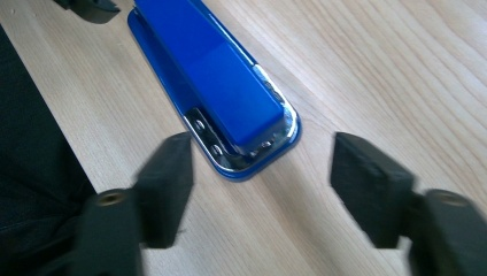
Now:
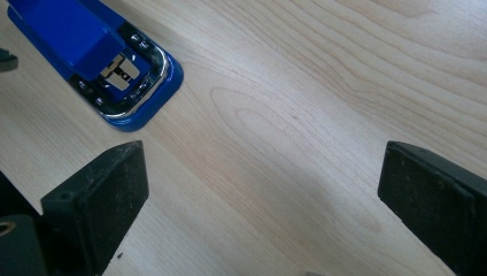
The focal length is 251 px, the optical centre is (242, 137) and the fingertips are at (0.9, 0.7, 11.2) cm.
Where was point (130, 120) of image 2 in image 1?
[239, 174]
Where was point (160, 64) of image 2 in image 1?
[289, 125]
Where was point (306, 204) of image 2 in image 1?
out of view
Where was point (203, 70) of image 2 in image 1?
[324, 133]
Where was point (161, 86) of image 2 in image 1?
[282, 146]
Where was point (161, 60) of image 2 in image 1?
[291, 121]
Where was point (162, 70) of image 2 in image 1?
[289, 131]
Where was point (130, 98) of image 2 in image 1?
[249, 155]
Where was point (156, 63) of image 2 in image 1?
[286, 123]
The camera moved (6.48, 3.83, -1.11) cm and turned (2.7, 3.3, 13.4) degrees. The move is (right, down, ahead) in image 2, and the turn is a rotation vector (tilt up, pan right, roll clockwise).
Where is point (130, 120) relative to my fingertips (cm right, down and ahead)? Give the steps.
Match in image 1: (239, 174)
Lens distortion: small
Corrected for the turn = (239, 174) rotated by (-2.7, -3.3, -13.4) degrees = (235, 188)
Shift in x = 235 − 130 = 105 px
Pixels from centre = 235 − 242 = -7 px
Depth = (focal length × move right − pixels from centre × move ahead) ÷ shift = (251 × 6.48 − (-7) × (-1.11)) ÷ 105 = (1626.48 − 7.77) ÷ 105 = 1618.71 ÷ 105 = 15.4 cm
Right of the camera = (x − centre x) × depth ÷ focal length = (130 − 242) × 15.4 ÷ 251 = -6.9 cm
Down from the camera = (y − centre y) × depth ÷ focal length = (120 − 137) × 15.4 ÷ 251 = -1.0 cm
From the fingertips = (right, down, depth) − fingertips = (-6.9, -1.0, 15.4) − (0.9, 0.7, 11.2) = (-7.8, -1.7, 4.2) cm
Between the fingers? no
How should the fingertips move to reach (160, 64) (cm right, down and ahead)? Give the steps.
Match in image 1: (289, 125)
Lens distortion: small
Corrected for the turn = (289, 125) rotated by (-2.7, -3.3, -13.4) degrees = (272, 128)
Shift in x = 272 − 160 = 112 px
Pixels from centre = 272 − 242 = 30 px
Depth = (focal length × move right − pixels from centre × move ahead) ÷ shift = (251 × 6.48 − 30 × (-1.11)) ÷ 112 = (1626.48 − (-33.3)) ÷ 112 = 1659.78 ÷ 112 = 14.8 cm
Right of the camera = (x − centre x) × depth ÷ focal length = (160 − 242) × 14.8 ÷ 251 = -4.8 cm
Down from the camera = (y − centre y) × depth ÷ focal length = (64 − 137) × 14.8 ÷ 251 = -4.3 cm
From the fingertips = (right, down, depth) − fingertips = (-4.8, -4.3, 14.8) − (0.9, 0.7, 11.2) = (-5.7, -5.0, 3.6) cm
Between the fingers? no
